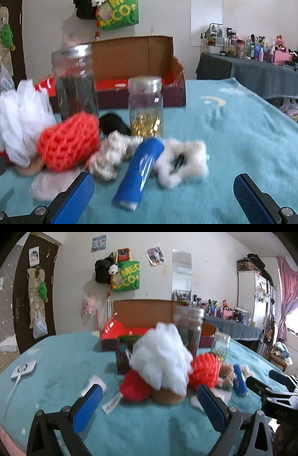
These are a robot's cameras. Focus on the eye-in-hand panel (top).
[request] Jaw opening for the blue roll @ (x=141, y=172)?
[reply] ~0.019 m
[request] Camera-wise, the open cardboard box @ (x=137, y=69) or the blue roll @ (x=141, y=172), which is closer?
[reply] the blue roll
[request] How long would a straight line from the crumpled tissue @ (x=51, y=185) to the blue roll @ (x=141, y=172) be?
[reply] ~0.091 m
